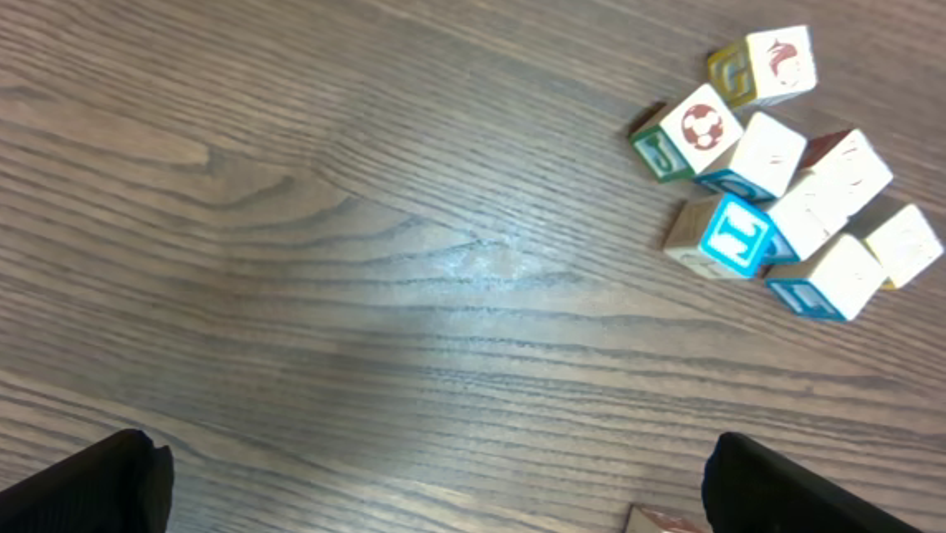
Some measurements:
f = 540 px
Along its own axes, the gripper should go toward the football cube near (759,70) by 160 mm right and 48 mm up.
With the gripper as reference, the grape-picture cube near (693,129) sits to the right.
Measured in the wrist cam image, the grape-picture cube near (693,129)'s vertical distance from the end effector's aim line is 23 mm up.
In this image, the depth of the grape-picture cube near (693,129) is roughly 244 mm.
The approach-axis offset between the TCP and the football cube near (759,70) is 195 mm.
